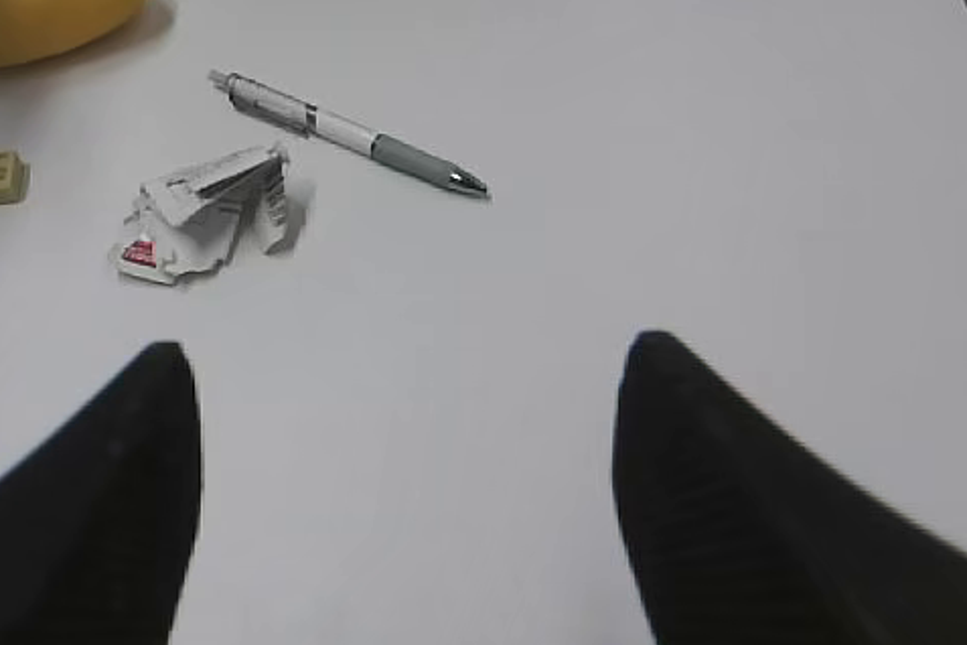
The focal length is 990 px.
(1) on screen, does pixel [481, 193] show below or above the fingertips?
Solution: above
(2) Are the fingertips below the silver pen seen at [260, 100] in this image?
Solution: yes
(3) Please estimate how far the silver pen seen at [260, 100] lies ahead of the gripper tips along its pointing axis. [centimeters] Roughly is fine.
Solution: 33
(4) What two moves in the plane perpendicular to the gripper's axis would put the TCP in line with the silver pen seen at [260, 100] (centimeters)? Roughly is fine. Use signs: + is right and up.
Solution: (-6, -7)
